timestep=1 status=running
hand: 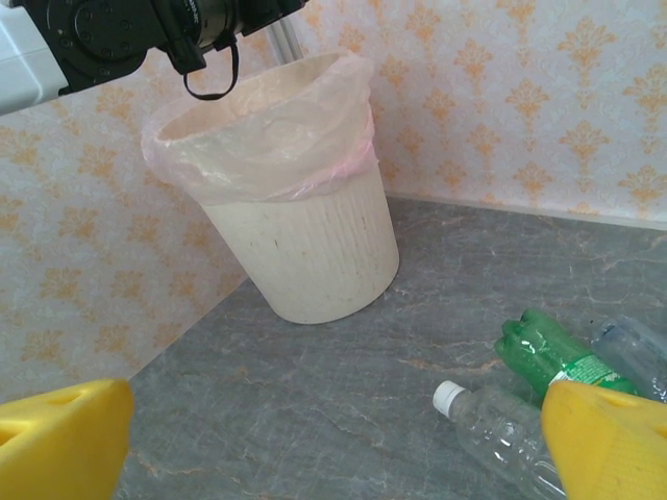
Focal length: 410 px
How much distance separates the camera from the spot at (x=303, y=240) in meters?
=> 0.481 meters.
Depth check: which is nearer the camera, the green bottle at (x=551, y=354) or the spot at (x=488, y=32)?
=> The green bottle at (x=551, y=354) is nearer.
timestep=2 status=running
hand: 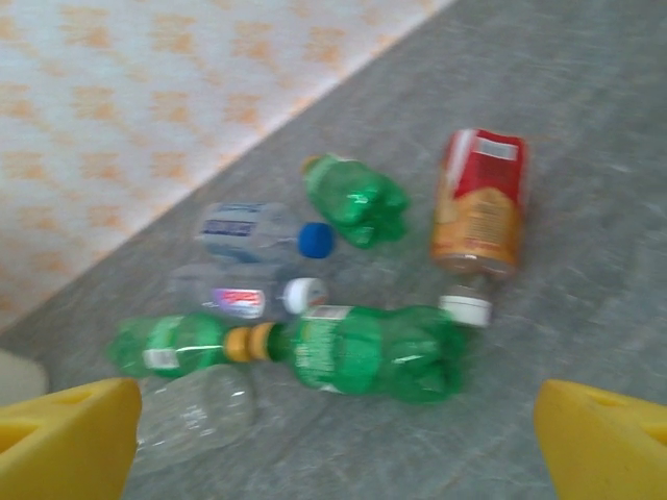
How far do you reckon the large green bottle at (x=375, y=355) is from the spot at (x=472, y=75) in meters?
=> Just about 0.314 meters.
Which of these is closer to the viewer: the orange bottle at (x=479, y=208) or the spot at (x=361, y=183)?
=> Should be the orange bottle at (x=479, y=208).
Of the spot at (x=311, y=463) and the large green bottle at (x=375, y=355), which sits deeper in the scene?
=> The spot at (x=311, y=463), it's more distant.
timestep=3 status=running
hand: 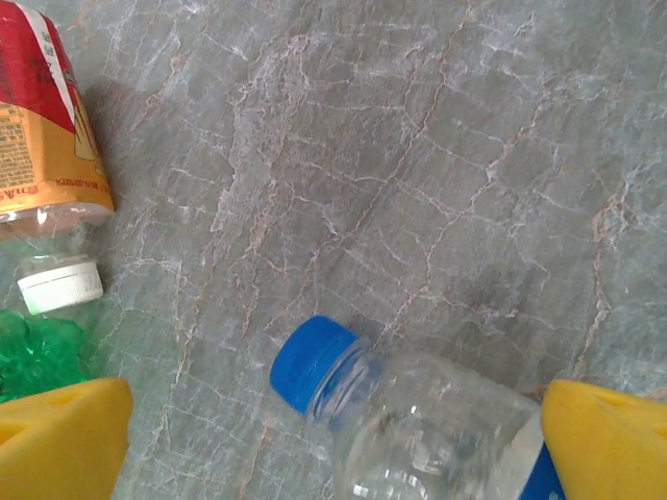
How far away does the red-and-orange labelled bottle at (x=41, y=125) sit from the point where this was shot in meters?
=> Around 0.169 meters.
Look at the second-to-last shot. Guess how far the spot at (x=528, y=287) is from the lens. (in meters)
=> Close to 0.276 meters.
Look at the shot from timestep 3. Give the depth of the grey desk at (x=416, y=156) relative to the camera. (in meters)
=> About 0.155 meters.
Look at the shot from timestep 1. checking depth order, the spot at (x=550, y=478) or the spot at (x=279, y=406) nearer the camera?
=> The closer one is the spot at (x=550, y=478).
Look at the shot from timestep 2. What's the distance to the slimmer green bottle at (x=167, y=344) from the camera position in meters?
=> 0.358 meters, roughly.
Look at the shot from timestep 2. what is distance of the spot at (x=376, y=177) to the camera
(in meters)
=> 0.313 meters, roughly.
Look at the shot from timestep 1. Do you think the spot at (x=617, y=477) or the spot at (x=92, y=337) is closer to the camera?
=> The spot at (x=617, y=477), it seems.
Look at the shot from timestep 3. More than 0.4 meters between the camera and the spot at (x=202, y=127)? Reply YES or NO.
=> NO
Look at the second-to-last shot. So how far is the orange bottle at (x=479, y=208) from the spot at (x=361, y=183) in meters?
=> ~0.093 meters
